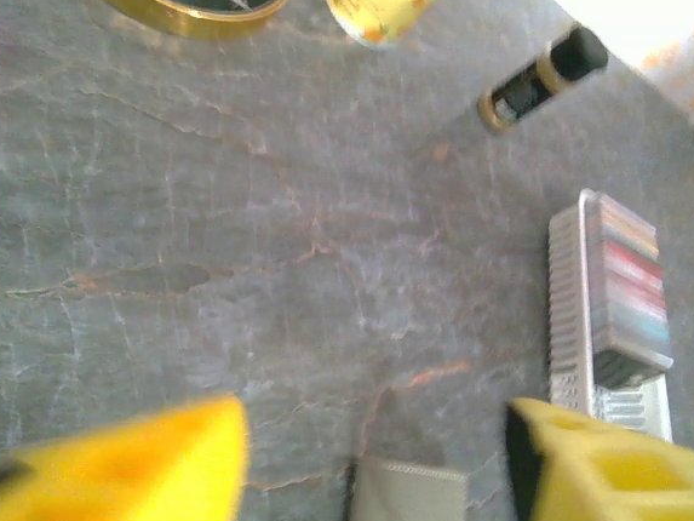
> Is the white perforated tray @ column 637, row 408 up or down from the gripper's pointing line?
down
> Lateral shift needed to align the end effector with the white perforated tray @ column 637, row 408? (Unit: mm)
221 mm right
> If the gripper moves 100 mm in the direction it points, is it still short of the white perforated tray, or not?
yep
